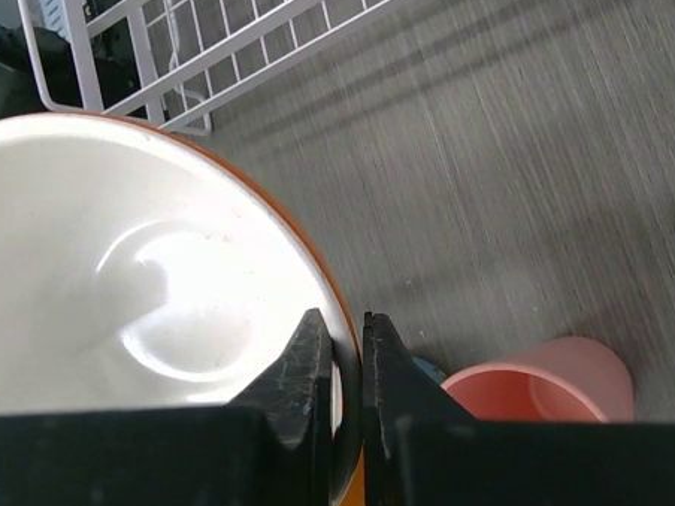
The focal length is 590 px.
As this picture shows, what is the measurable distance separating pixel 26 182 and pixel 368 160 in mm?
286

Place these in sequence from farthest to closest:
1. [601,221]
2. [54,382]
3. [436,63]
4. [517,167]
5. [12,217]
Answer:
[436,63] → [517,167] → [601,221] → [54,382] → [12,217]

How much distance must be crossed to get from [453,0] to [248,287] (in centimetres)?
27.5

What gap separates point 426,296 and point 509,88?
140mm

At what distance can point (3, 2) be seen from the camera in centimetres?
63.7

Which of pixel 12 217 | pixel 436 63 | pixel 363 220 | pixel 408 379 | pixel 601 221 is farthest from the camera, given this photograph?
pixel 363 220

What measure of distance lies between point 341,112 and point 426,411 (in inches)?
13.85

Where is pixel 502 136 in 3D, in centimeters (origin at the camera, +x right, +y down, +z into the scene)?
(10.0, -7.1, 35.0)

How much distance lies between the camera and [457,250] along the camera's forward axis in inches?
14.59

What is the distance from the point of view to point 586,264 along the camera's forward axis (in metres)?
0.328

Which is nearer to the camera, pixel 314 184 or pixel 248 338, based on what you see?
pixel 248 338

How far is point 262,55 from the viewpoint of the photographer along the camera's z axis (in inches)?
17.46

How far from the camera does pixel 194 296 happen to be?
0.168 metres

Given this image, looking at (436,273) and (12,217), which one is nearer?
(12,217)

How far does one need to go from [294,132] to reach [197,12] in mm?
141

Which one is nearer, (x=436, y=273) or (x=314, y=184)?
(x=436, y=273)

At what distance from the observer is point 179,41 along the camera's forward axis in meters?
0.492

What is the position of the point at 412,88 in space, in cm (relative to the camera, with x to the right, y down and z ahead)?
(5.0, -10.7, 38.0)

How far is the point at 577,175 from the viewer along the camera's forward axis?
327 millimetres

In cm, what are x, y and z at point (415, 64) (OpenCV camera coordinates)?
(5.1, -12.2, 37.8)

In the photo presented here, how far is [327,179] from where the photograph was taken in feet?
1.385

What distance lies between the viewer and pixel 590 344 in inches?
12.39

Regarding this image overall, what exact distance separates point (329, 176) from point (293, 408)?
1.136 ft
